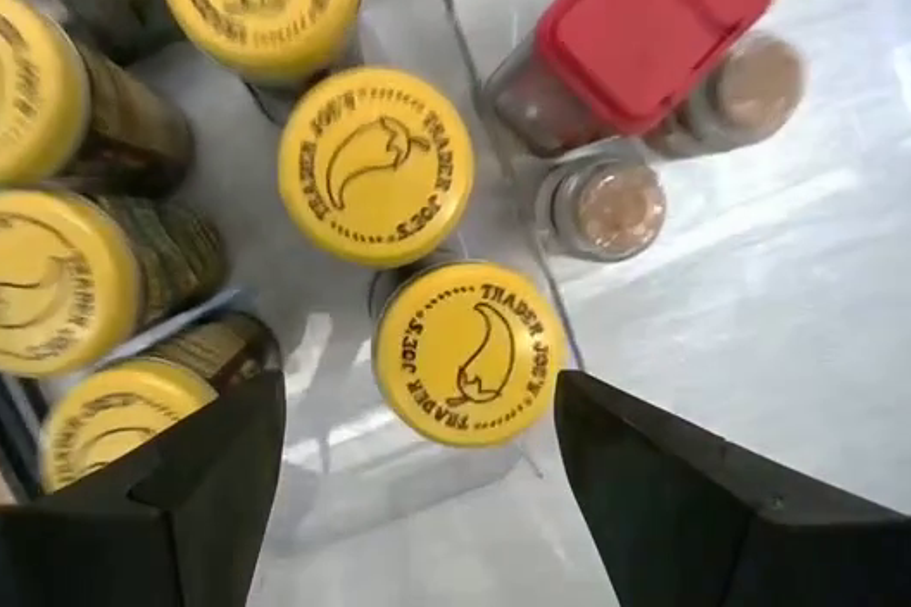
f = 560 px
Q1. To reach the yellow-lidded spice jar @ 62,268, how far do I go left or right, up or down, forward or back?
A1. 8.8 cm to the left, 1.6 cm up, 3.7 cm forward.

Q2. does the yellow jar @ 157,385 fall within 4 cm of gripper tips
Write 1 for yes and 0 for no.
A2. 0

